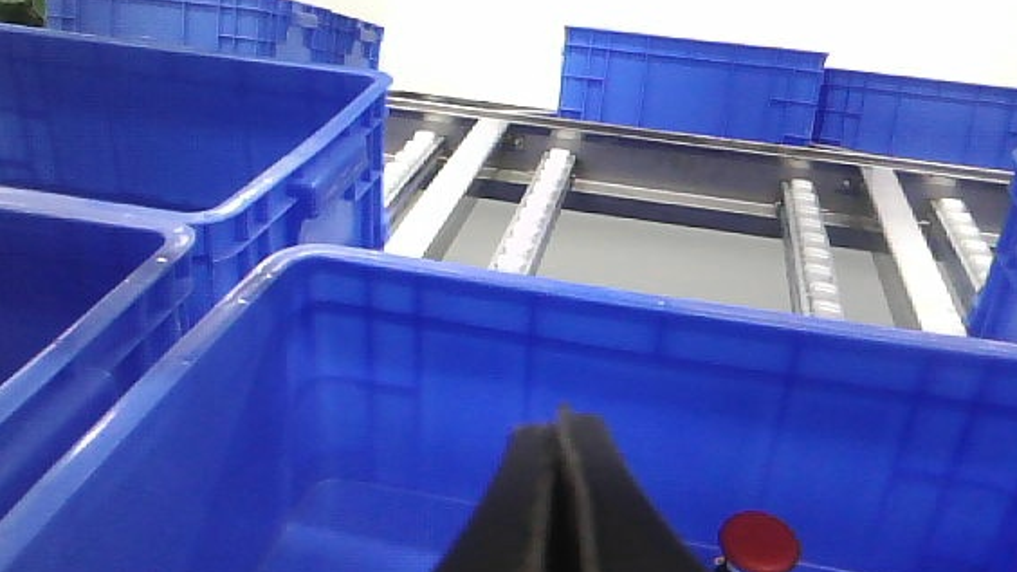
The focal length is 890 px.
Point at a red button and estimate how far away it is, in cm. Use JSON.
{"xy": [760, 545], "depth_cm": 43.5}
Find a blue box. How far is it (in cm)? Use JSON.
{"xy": [637, 80], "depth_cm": 148.5}
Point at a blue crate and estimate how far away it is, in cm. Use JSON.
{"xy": [271, 491], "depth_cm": 49.8}
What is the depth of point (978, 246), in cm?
96.5
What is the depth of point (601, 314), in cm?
47.1
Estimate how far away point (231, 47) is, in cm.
159.4
